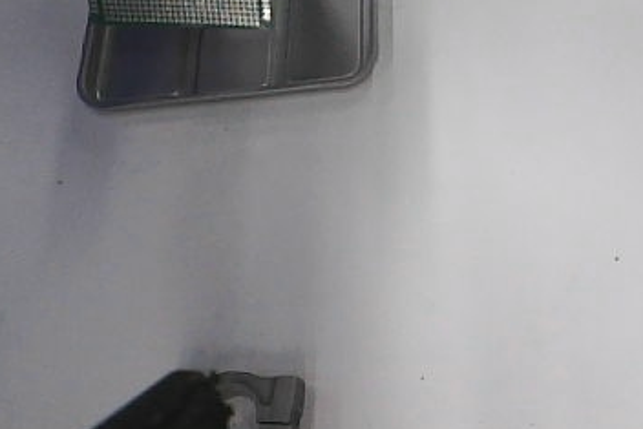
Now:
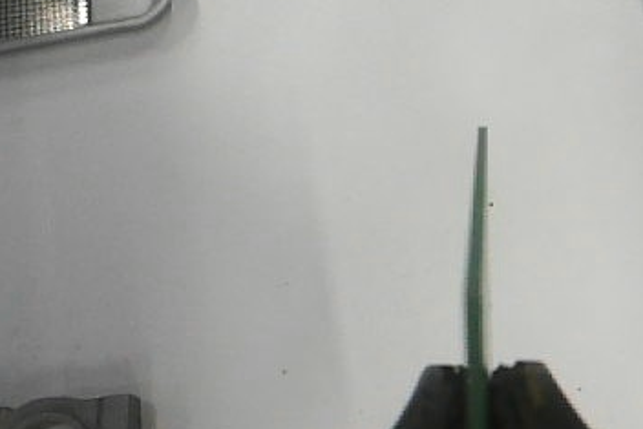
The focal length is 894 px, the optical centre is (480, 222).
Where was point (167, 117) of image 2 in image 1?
[356, 160]
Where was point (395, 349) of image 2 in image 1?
[517, 373]
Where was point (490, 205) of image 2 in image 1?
[616, 259]
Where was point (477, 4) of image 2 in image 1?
[626, 87]
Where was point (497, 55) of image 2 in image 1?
[638, 132]
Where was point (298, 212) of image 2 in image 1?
[451, 248]
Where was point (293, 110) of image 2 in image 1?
[458, 163]
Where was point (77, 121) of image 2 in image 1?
[287, 156]
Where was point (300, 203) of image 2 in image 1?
[453, 240]
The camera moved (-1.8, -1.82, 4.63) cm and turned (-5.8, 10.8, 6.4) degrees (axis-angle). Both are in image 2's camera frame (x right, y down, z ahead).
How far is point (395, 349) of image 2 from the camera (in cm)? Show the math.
Same point in image 1: (517, 373)
Lens distortion: small
With the camera's turn undone = (517, 373) rotated by (5.8, -10.8, -6.4) degrees = (360, 286)
Disparity in y = 286 - 349 = -63 px
Pixels from centre = 286 - 222 = 64 px
Depth = (focal length * move down - pixels from centre * move ahead) / disparity = (894 * (-1.82) - 64 * 4.63) / (-63) = (-1627.08 - 296.32) / (-63) = -1923.4 / (-63) = 30.5 cm
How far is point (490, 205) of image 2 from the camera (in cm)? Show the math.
Same point in image 1: (616, 259)
Lens distortion: small
With the camera's turn undone = (616, 259) rotated by (5.8, -10.8, -6.4) degrees = (445, 163)
Disparity in x = 445 - 490 = -45 px
Pixels from centre = 445 - 480 = -35 px
Depth = (focal length * move right - pixels from centre * move ahead) / disparity = (894 * (-1.8) - (-35) * 4.63) / (-45) = (-1609.2 - (-162.05)) / (-45) = -1447.15 / (-45) = 32.2 cm
